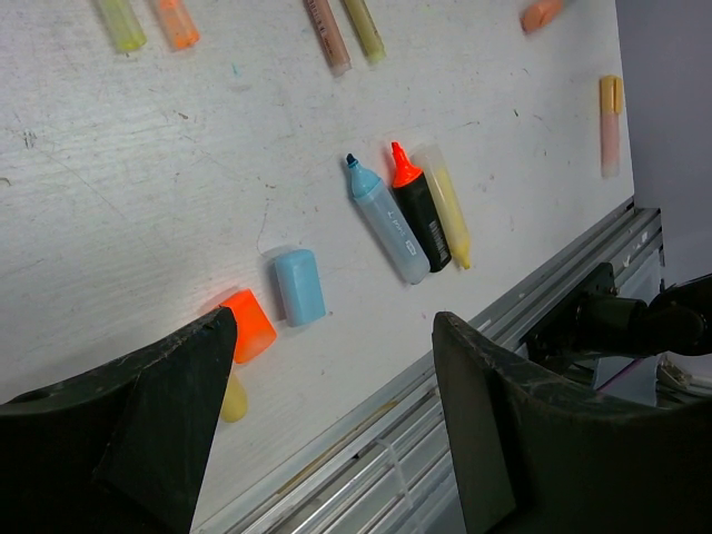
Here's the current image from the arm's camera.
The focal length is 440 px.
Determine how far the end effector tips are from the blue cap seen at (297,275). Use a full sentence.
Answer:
The separation between the fingertips and the blue cap seen at (297,275) measures 95 millimeters.
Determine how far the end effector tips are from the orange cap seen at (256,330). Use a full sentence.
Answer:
The separation between the fingertips and the orange cap seen at (256,330) measures 92 millimeters.
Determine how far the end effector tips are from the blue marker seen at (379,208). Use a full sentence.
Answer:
The separation between the fingertips and the blue marker seen at (379,208) measures 147 millimeters.
